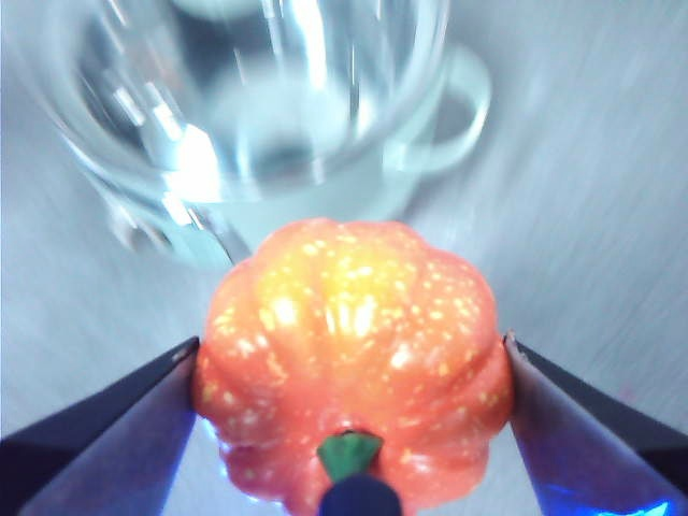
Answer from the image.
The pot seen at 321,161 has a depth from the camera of 9.8 in.
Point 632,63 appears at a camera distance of 17.0 in.
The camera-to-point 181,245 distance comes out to 11.8 in.
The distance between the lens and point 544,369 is 4.5 in.
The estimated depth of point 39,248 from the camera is 15.4 in.
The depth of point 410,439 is 4.1 in.
